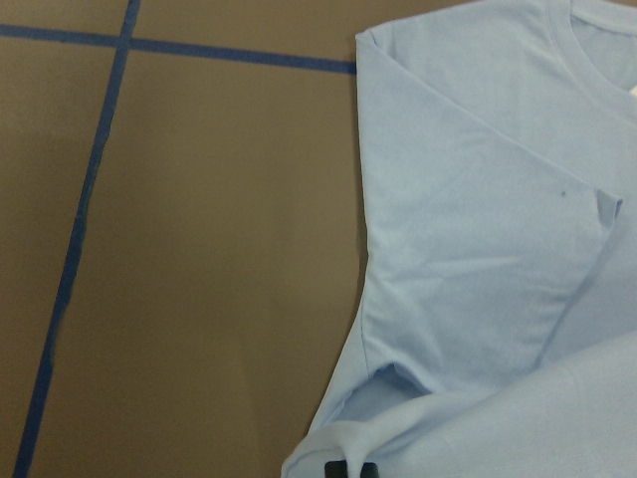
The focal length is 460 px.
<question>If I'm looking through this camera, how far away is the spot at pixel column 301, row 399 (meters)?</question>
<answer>0.298 meters</answer>
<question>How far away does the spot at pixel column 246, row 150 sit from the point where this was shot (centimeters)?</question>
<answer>33.5 centimeters</answer>
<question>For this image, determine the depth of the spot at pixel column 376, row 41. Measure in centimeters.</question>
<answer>34.8 centimeters</answer>
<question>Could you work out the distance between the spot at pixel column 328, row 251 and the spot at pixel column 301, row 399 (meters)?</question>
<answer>0.099 meters</answer>
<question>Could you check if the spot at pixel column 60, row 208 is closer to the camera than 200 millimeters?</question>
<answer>no</answer>
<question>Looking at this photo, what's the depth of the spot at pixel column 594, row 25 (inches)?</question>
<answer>14.0 inches</answer>
